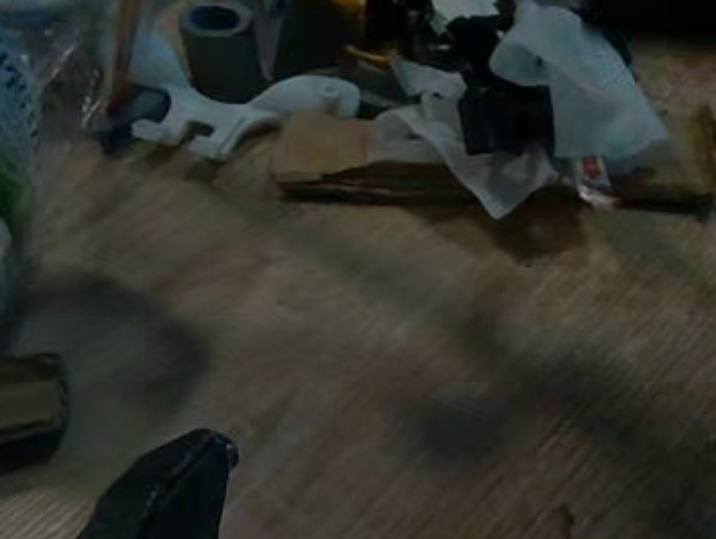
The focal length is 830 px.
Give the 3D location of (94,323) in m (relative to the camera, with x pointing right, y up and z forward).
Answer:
(-0.085, -0.018, 0.283)

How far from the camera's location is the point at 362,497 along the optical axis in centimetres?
22.5

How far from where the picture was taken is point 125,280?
0.298 m

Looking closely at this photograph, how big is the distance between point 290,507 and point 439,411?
2.05 inches

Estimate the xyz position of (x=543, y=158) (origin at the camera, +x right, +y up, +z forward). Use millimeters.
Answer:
(61, 36, 274)

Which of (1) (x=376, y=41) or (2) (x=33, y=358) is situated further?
(1) (x=376, y=41)

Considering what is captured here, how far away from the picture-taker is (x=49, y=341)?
0.278 meters

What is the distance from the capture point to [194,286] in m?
0.294

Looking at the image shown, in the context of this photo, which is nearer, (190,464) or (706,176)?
(190,464)

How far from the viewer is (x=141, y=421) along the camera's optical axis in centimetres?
25.2

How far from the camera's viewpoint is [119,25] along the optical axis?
30.6 centimetres

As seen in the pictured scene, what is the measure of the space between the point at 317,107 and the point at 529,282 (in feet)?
0.366

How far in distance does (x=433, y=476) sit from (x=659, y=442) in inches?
2.55

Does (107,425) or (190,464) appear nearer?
(190,464)

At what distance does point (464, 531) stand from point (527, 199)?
0.142 m

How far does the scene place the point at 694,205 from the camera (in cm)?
30.2

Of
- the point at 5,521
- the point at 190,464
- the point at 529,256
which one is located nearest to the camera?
the point at 190,464

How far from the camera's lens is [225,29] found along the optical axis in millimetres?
345

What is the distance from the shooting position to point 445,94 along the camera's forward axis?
296mm

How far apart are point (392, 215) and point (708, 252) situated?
11.2 cm

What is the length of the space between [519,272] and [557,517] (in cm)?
9.6

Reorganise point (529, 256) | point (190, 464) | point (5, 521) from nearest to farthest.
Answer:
point (190, 464) < point (5, 521) < point (529, 256)

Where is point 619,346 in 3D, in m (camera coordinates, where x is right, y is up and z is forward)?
(0.082, -0.024, 0.258)
